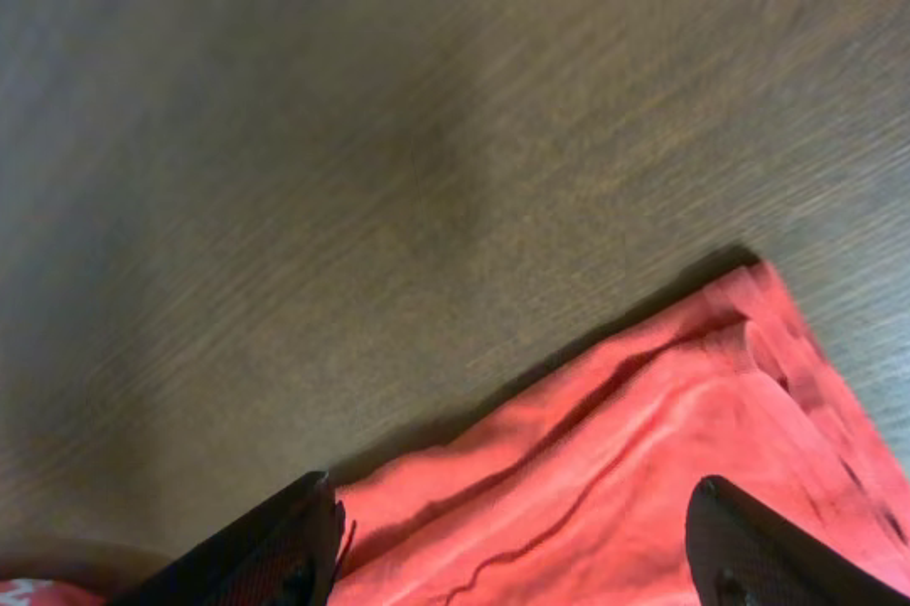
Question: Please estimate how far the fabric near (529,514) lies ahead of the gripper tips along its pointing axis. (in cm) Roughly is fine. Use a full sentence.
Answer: The along-axis distance from the fingertips to the fabric near (529,514) works out to 9 centimeters.

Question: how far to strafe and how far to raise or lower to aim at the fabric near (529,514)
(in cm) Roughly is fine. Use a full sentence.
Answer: In the wrist camera view, aligning the jaws with the fabric near (529,514) takes a move of 1 centimeter to the right and 9 centimeters down.

